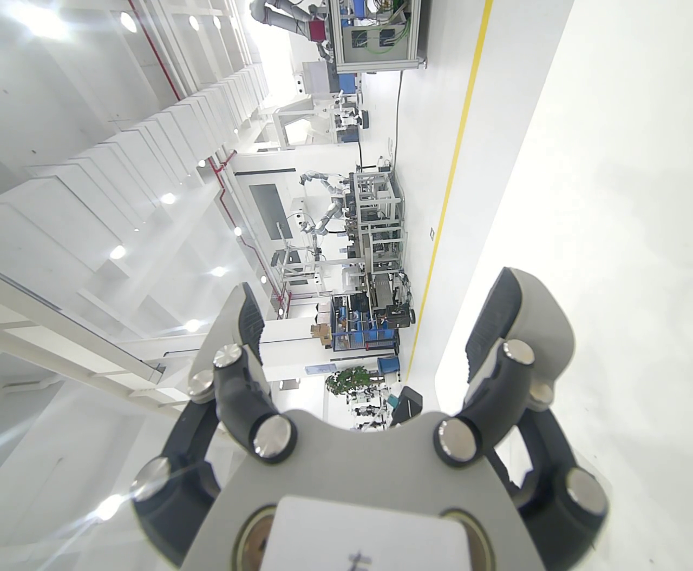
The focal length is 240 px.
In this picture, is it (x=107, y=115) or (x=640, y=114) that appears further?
(x=107, y=115)

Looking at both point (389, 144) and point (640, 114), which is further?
point (389, 144)

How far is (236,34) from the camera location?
5.658 metres

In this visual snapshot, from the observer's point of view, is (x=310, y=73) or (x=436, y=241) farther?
(x=310, y=73)

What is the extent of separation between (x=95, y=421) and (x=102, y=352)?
134.4 centimetres

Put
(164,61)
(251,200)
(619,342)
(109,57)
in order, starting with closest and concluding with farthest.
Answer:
(619,342) < (109,57) < (164,61) < (251,200)

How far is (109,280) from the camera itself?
4269 mm

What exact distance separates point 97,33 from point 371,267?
18.773 ft

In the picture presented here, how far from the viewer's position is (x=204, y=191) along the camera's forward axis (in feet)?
17.866

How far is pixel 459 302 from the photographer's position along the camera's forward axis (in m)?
2.231

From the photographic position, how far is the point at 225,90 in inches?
200.38

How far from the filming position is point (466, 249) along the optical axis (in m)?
2.012

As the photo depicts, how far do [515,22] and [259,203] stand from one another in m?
6.804

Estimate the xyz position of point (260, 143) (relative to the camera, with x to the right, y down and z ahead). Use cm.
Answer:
(-296.3, -345.0, 666.7)

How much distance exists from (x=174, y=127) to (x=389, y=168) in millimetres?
3845

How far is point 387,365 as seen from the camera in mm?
5803

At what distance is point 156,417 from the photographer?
5287 millimetres

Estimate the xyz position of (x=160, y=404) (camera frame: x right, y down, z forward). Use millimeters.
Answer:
(-4694, 3115, 5470)

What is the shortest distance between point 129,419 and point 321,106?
8202 millimetres

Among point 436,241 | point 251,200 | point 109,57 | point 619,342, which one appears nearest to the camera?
point 619,342

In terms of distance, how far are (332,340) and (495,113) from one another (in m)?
5.340

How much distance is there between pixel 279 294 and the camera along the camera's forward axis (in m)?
7.561

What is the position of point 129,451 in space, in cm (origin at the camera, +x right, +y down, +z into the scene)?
(-460.0, 357.0, 463.5)
